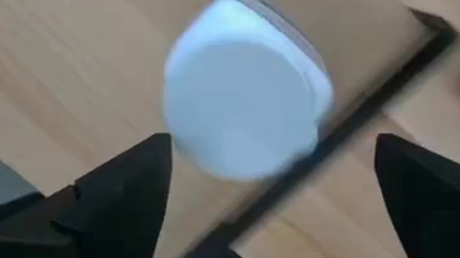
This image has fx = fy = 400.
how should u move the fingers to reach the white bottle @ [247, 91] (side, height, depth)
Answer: To get to the white bottle @ [247, 91]: 0.009 m to the left, 0.020 m up and 0.008 m back.
